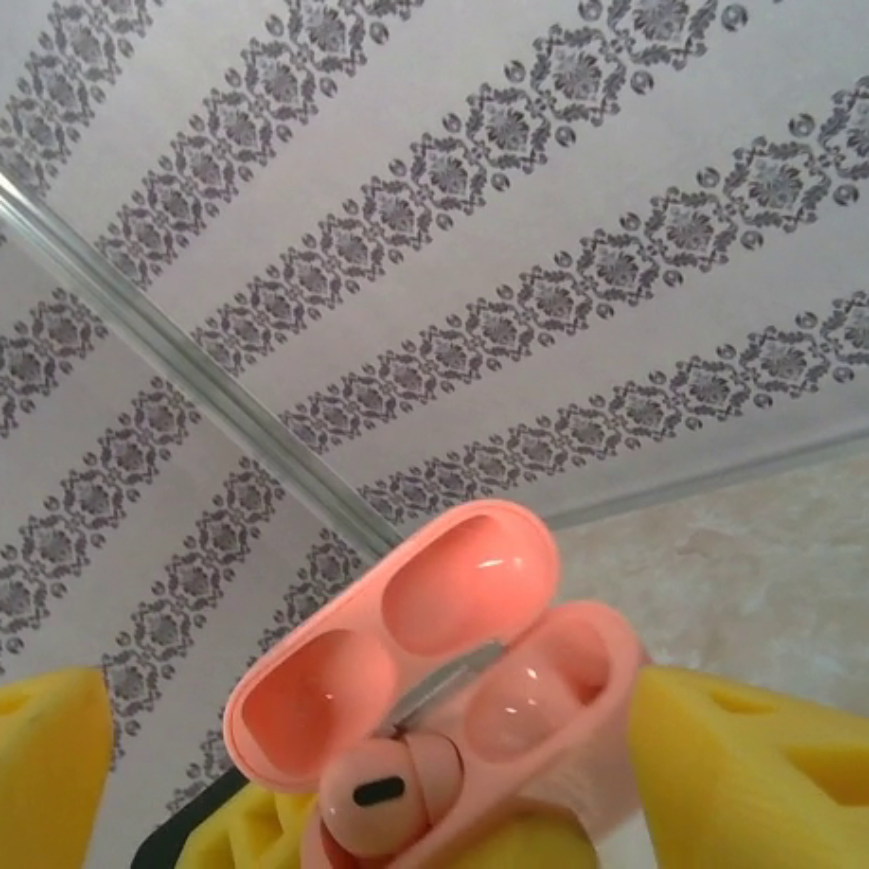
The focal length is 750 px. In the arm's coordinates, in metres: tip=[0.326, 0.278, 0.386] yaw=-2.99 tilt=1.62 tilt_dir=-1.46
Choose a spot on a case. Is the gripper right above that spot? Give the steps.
Case: pixel (555, 690)
Where the gripper would land: (491, 803)
Gap right in the image ~ 0.013 m
Gap up in the image ~ 0.014 m
Image right, in the arm's axes = (cos(yaw), sin(yaw)) = (cos(-2.99), sin(-2.99)) = (-0.989, -0.151)
Image up, in the arm's axes = (-sin(yaw), cos(yaw)) = (0.151, -0.989)
Move = gap right * image right + gap up * image up = 0.013 * (-0.989, -0.151) + 0.014 * (0.151, -0.989) = (-0.011, -0.016) m
Target = tip + move = (0.326, 0.278) + (-0.011, -0.016) = (0.315, 0.262) m
Length of the move = sqrt((-0.011)**2 + (-0.016)**2) = 0.019 m
Lined up (within 0.02 m)? 0.019 < 0.02, so yes
